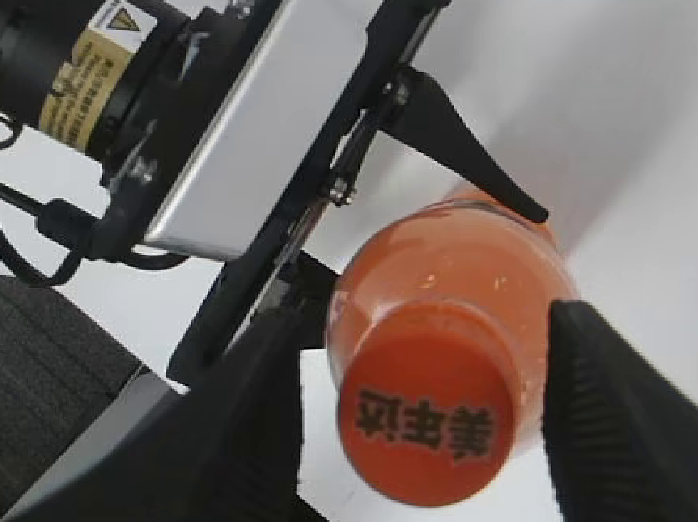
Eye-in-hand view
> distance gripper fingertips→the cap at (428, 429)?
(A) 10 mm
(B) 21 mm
A
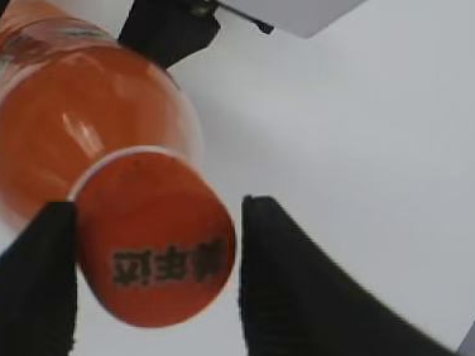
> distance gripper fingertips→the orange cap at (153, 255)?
12 mm.
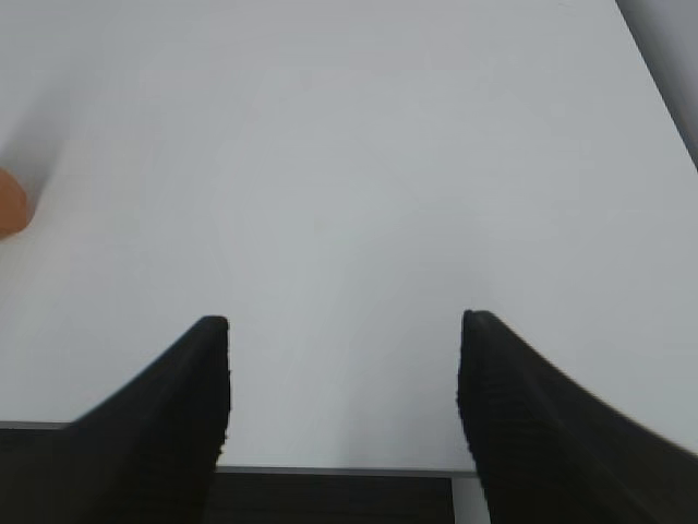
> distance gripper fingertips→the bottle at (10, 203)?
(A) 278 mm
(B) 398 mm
B
